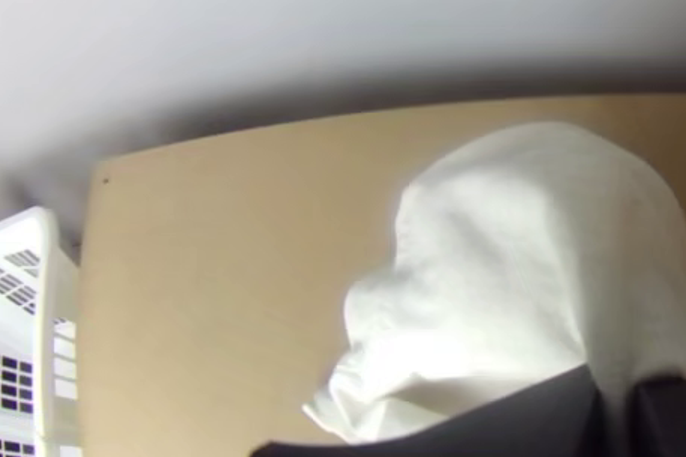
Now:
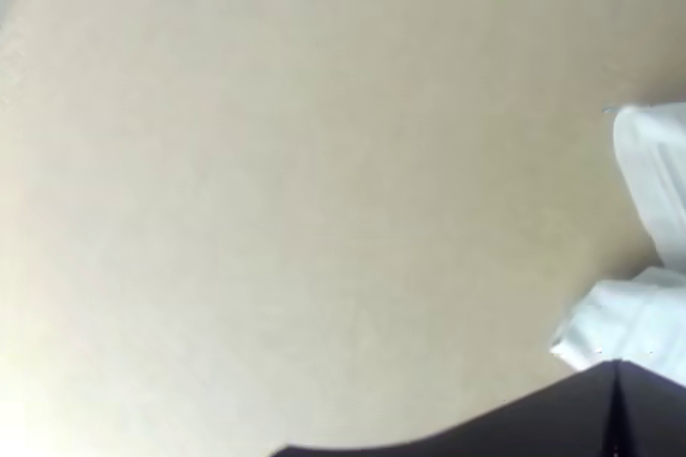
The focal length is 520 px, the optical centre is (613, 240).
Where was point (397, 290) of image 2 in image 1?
out of view
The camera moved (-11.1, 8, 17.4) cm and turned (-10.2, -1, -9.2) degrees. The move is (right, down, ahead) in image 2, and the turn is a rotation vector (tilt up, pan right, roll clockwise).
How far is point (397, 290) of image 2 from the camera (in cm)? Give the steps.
In image 1: out of view, so can't triangulate
Estimated depth ≈ 18.8 cm
